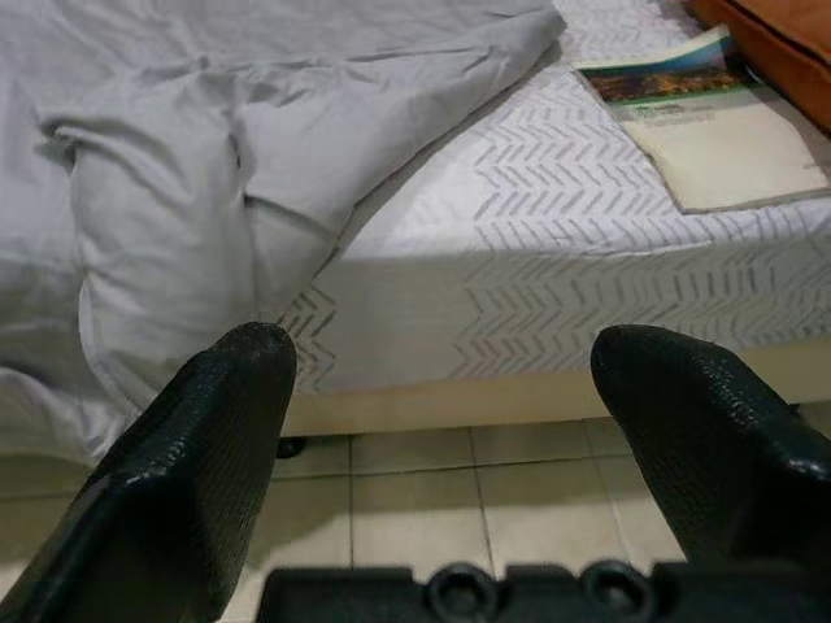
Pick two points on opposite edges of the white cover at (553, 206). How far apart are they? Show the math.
Physical span ≈ 35.4 cm
Edge pixels: (540, 72), (569, 368)
Span in the image = sqrt((569 - 540)^2 + (368 - 72)^2) = 297 px
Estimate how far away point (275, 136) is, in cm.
45.6
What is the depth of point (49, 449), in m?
0.506
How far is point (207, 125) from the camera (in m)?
0.424
